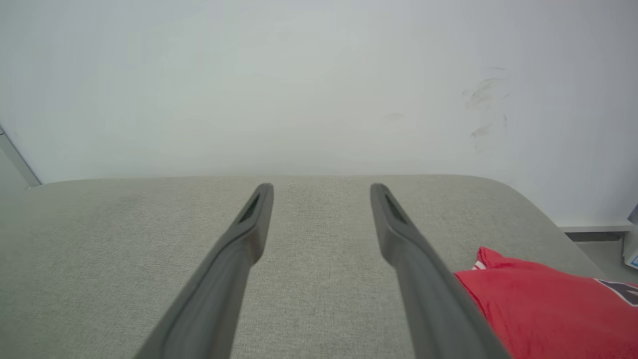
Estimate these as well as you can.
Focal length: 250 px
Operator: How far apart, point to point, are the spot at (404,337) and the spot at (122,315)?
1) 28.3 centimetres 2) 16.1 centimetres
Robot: 1
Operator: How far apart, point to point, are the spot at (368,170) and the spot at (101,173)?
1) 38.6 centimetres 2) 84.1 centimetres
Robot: 2
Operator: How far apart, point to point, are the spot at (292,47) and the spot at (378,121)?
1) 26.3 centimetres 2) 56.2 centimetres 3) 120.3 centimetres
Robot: 1
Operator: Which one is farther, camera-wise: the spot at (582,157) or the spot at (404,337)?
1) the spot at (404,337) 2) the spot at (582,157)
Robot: 2
